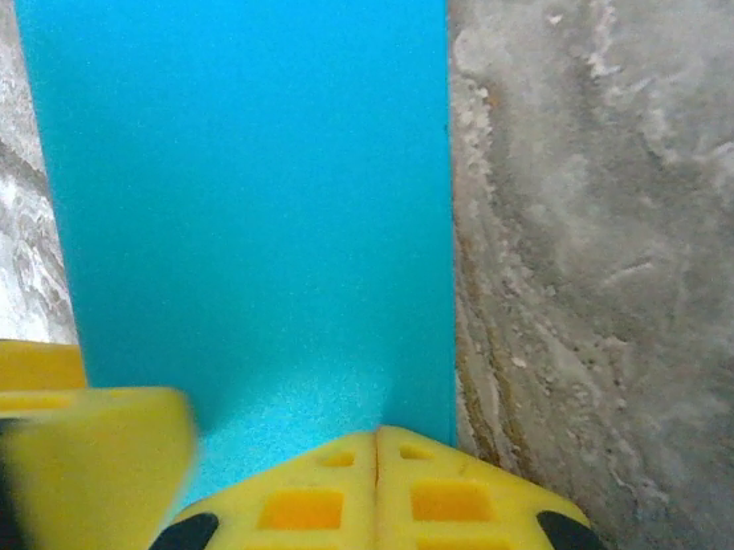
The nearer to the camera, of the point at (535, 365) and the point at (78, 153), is the point at (535, 365).
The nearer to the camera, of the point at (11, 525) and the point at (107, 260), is the point at (11, 525).
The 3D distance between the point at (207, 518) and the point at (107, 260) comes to 68 millimeters.
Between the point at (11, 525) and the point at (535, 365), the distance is 71 millimeters.
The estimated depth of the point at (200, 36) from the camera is 84 millimeters.
